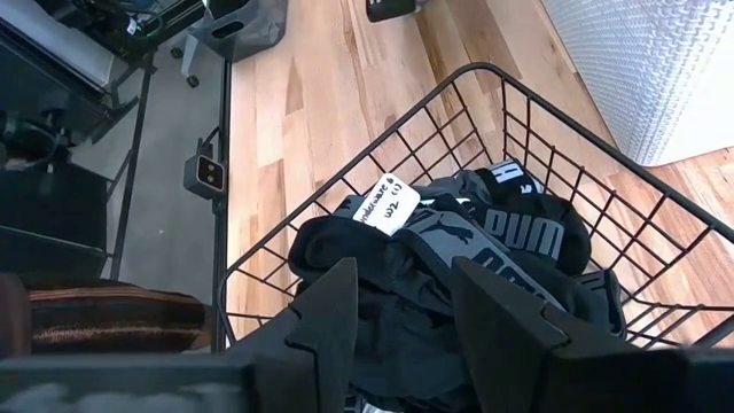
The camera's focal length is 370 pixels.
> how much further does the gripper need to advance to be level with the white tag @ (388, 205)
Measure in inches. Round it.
7 inches
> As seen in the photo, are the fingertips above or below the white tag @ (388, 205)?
below
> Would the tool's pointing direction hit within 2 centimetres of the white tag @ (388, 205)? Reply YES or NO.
NO
